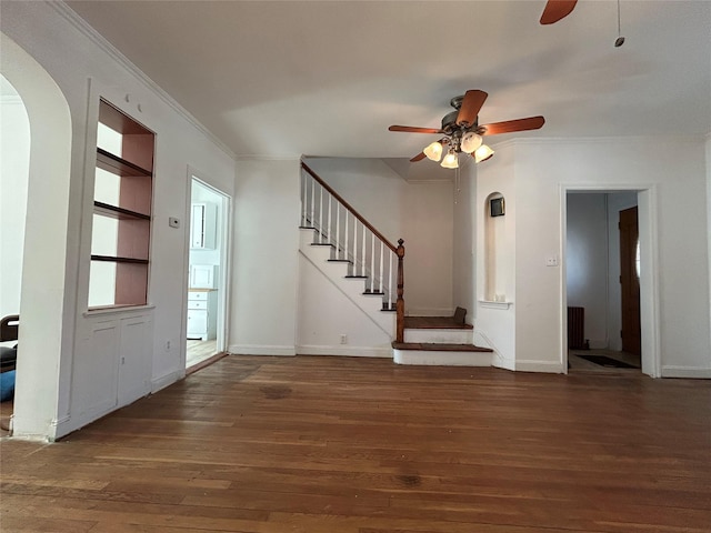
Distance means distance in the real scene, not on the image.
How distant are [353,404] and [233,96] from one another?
10.2 ft

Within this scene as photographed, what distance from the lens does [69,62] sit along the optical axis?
220 cm

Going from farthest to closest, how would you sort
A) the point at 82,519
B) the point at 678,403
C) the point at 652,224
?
the point at 652,224 → the point at 678,403 → the point at 82,519

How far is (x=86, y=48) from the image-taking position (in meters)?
2.32

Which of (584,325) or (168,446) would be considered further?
(584,325)

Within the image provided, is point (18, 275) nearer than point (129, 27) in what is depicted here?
No

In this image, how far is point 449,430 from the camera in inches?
94.0

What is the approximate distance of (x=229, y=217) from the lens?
4.64 m

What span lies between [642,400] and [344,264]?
140 inches

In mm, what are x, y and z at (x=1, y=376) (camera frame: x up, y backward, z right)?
(-970, -2826, -3106)

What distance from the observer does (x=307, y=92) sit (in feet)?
9.91

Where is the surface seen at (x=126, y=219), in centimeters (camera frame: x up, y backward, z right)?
(44, -300, -214)

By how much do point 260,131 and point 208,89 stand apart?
35.9 inches

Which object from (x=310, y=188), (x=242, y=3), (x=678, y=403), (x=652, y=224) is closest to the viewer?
(x=242, y=3)

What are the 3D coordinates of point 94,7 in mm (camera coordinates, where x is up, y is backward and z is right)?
(1703, -2113, -1710)

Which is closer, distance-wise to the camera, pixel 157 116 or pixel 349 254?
pixel 157 116

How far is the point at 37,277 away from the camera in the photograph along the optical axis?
217cm

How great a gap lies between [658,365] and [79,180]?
6.00 m

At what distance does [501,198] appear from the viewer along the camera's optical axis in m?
4.33

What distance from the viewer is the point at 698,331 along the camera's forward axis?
379cm

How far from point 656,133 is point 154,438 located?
5909 millimetres

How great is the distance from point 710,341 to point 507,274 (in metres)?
2.35

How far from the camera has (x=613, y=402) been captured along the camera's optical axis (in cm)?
300
